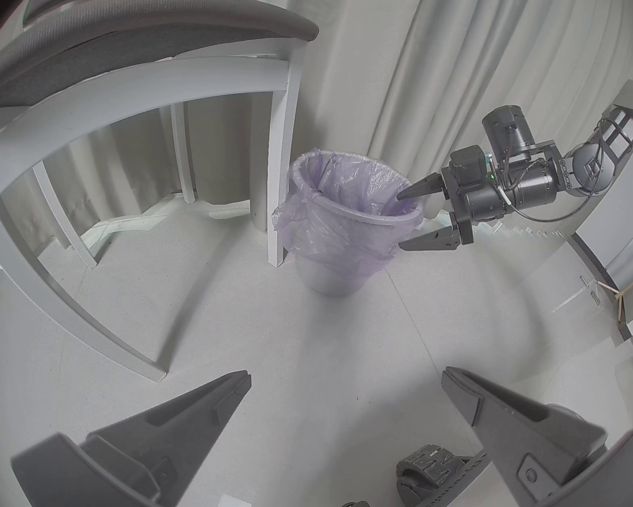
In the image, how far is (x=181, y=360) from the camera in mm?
309

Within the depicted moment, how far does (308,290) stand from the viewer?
17.90 inches

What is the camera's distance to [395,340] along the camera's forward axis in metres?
0.398

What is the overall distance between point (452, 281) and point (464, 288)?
5.1 cm

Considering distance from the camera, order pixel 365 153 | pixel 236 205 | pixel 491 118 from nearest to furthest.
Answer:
pixel 491 118 → pixel 365 153 → pixel 236 205

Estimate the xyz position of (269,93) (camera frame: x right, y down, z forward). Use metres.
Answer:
(-0.089, -0.282, 0.319)

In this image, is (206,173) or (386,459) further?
(206,173)

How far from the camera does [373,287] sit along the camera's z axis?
1.607ft

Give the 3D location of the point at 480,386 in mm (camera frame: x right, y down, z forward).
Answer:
(59, 48, 53)

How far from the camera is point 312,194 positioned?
0.916 ft

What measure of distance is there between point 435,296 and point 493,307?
0.768 feet

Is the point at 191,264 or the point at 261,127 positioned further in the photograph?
the point at 191,264

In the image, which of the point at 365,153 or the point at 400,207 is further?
the point at 365,153

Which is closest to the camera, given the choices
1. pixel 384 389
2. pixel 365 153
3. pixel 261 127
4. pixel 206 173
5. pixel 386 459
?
pixel 386 459

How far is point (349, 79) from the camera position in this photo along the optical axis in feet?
1.182

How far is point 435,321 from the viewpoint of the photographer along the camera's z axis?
0.443m

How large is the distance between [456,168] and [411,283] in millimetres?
387

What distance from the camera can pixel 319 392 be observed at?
0.312m

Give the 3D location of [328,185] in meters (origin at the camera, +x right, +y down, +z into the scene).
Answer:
(0.023, -0.141, 0.426)

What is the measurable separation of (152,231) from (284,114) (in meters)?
0.498

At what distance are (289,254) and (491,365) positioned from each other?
590 mm

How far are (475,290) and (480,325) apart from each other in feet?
0.437

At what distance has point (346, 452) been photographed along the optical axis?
0.798ft
